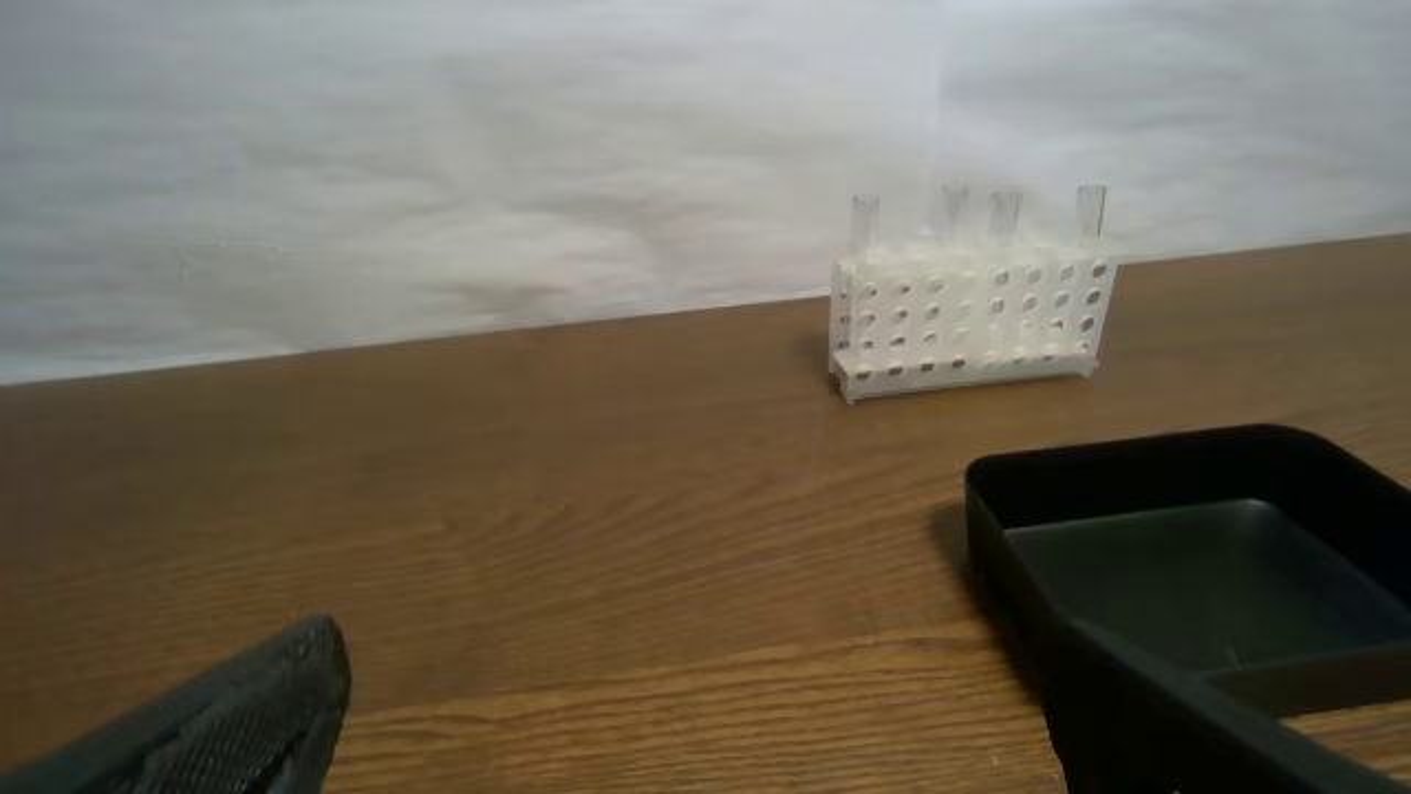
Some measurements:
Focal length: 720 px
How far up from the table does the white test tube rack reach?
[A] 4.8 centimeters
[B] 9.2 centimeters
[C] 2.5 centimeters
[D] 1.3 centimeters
[B]
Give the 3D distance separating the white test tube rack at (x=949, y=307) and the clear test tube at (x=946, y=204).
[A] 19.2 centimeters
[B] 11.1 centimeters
[A]
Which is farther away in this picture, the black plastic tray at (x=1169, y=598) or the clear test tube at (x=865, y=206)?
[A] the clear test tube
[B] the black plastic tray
[A]
